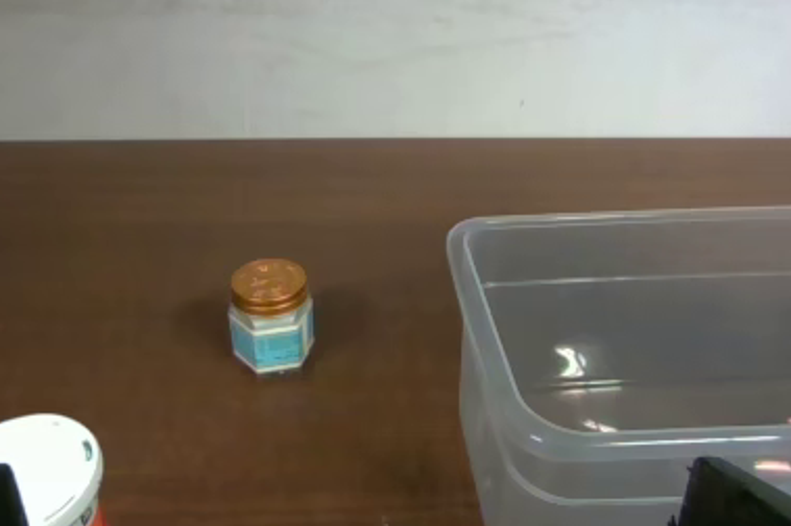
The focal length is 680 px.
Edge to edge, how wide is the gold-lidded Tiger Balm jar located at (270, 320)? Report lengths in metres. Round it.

It measures about 0.04m.

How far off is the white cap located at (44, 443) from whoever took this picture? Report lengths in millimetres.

I'd estimate 163mm.

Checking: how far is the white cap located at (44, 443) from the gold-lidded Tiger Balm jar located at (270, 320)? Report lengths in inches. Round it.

The distance is about 7in.

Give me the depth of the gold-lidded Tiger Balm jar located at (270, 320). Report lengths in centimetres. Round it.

It's 34cm away.

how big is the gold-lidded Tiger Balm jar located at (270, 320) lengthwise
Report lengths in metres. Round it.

I'd guess 0.06m.

